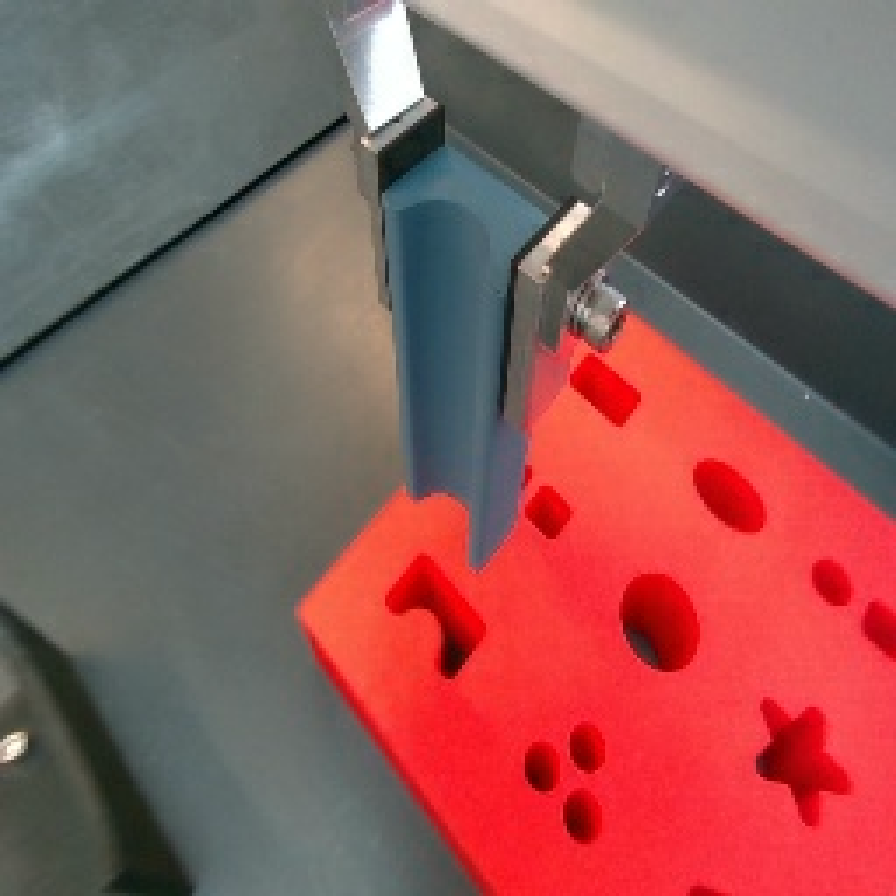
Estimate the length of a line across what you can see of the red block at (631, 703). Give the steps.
Physical span ≈ 24.3 cm
Opposite edges: (452, 839), (882, 514)
Apparent span = √((882 - 452)² + (839 - 514)²) = 539 px
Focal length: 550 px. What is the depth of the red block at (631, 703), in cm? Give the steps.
Distance = focal length · physical span / apparent span = 550 · 24.3 / 539 = 24.8 cm
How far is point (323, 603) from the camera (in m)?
0.249
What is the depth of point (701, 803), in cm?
21.5
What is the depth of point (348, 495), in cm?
33.0
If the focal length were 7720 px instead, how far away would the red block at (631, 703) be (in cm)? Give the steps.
Distance = focal length · physical span / apparent span = 7720 · 24.3 / 539 = 348.0 cm
